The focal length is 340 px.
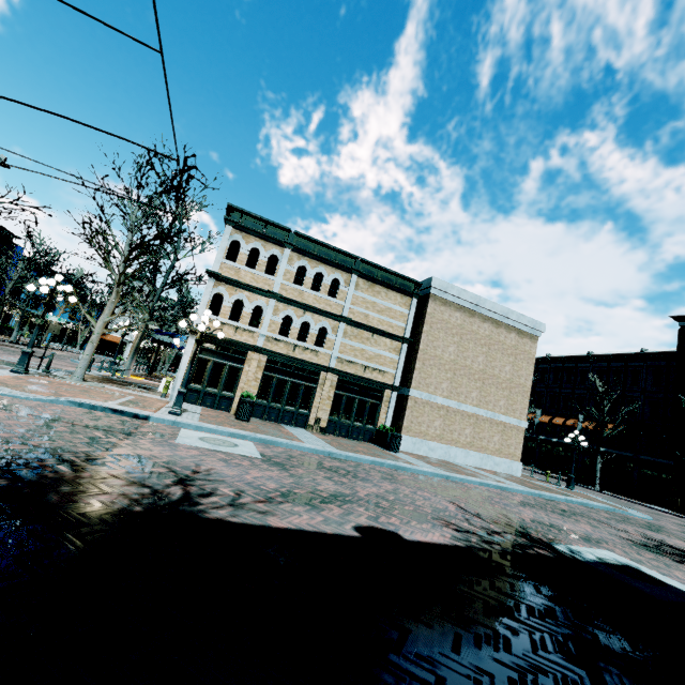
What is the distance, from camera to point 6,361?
51.8 feet

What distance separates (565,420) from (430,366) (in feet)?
90.1

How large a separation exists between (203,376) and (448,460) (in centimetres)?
1451

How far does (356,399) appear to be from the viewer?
18.8 meters

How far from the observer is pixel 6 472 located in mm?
4199

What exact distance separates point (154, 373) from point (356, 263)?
102ft

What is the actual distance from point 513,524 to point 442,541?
3.67 meters

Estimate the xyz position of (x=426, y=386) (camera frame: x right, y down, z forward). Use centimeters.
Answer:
(499, 264, 2033)

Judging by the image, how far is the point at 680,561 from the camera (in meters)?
8.89

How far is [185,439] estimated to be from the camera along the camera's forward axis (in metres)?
8.56

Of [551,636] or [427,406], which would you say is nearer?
[551,636]

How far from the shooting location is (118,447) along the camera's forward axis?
6.44m

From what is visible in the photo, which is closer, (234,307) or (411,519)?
(411,519)

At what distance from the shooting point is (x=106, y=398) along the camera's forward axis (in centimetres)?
1125

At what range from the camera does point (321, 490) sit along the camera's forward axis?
23.0 feet

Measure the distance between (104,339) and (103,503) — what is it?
63.1 metres

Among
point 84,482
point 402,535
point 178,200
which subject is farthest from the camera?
point 178,200

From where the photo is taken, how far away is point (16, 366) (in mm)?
11672

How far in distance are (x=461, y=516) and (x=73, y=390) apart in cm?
1227

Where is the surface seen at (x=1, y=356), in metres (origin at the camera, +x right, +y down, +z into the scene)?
(-17.03, 0.72, 17.11)

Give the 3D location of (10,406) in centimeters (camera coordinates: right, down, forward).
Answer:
(-734, 141, 756)

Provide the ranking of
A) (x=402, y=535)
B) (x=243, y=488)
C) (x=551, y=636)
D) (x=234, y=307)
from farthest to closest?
(x=234, y=307), (x=243, y=488), (x=402, y=535), (x=551, y=636)

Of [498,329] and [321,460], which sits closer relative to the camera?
[321,460]
